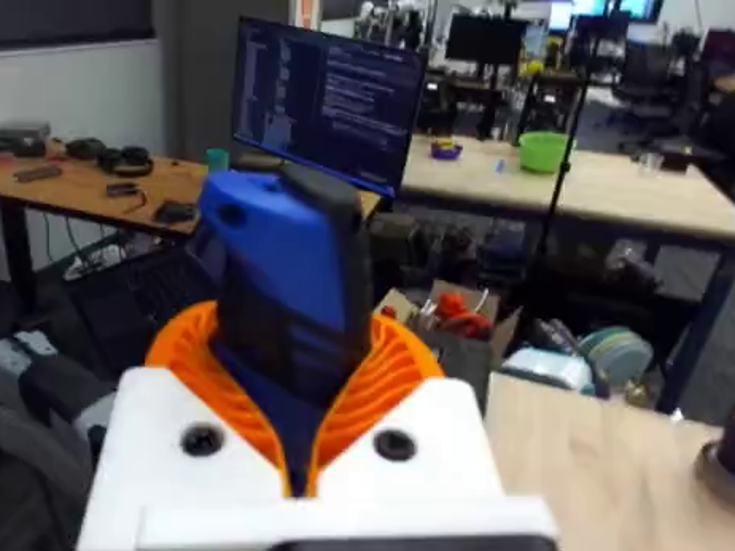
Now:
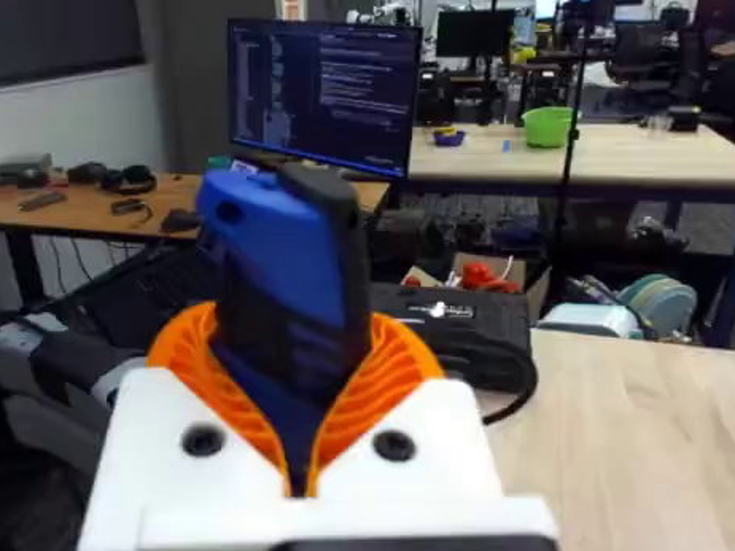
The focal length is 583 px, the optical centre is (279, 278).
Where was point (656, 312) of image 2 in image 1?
[611, 366]
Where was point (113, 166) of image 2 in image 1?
[112, 144]
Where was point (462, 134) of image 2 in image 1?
[459, 149]
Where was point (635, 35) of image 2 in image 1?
[644, 58]
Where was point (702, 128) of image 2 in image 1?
[691, 168]
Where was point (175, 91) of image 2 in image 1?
[182, 69]
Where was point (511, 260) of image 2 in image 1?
[486, 294]
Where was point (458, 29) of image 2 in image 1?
[469, 37]
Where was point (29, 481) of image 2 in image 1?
[0, 448]
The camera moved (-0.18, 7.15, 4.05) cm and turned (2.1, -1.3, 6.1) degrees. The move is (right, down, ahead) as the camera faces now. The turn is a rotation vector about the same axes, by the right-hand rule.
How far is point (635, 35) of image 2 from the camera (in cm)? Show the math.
Same point in image 1: (644, 58)
Lens distortion: small
Without the rotation = (644, 58) rotated by (-2.1, 1.3, -6.1) degrees = (633, 41)
Disparity in y = 41 - 35 = 6 px, too small to triangulate
Estimated depth: about 622.3 cm
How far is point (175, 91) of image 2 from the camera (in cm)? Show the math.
Same point in image 1: (182, 69)
Lens distortion: small
Without the rotation = (182, 69) rotated by (-2.1, 1.3, -6.1) degrees = (176, 104)
Disparity in y = 104 - 91 = 13 px
Pixels from centre = 104 - 278 = -174 px
Depth = (focal length * move down - pixels from centre * move ahead) / disparity = (583 * 7.15 - (-174) * 4.05) / 13 = (4168.45 - (-704.7)) / 13 = 4873.15 / 13 = 374.9 cm
